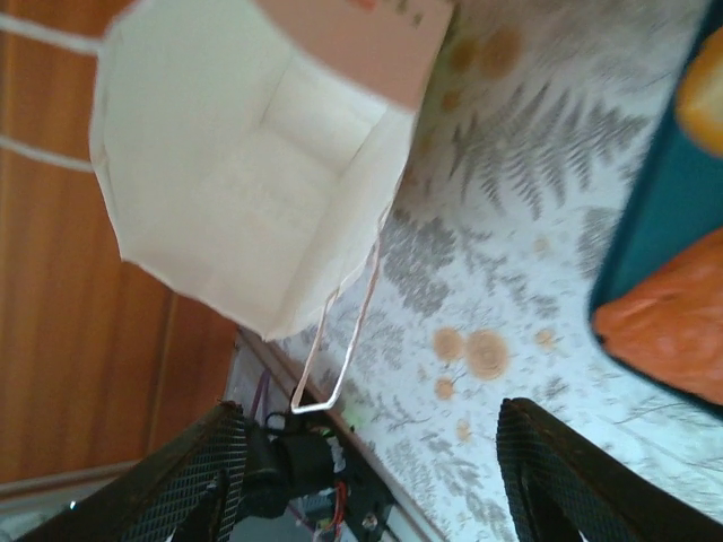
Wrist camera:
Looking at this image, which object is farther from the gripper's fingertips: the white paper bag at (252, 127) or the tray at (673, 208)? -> the white paper bag
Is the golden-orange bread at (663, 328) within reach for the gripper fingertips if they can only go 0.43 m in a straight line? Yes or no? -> yes
